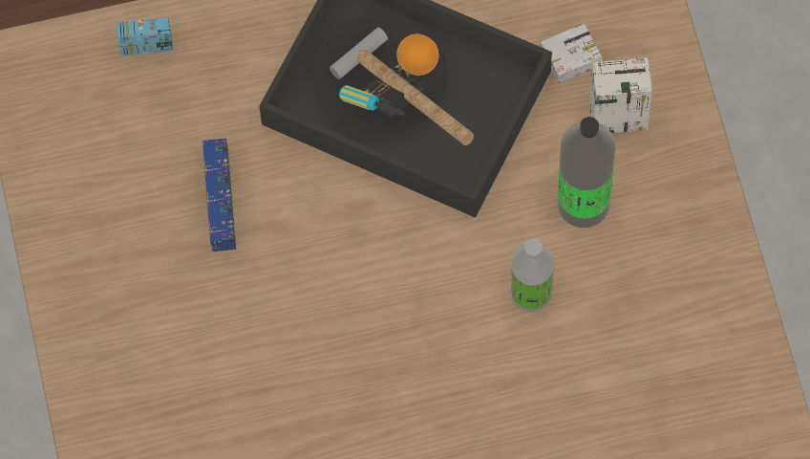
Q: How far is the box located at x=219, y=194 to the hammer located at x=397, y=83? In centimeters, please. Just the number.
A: 35
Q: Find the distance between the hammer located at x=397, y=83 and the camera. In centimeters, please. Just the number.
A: 561
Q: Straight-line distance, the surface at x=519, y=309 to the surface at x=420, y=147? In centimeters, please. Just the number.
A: 33
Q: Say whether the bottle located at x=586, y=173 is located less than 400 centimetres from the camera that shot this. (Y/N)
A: N
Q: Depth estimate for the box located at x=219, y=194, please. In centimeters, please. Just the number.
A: 555
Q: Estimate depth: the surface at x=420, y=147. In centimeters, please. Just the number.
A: 563
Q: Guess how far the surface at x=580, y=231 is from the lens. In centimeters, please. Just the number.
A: 557
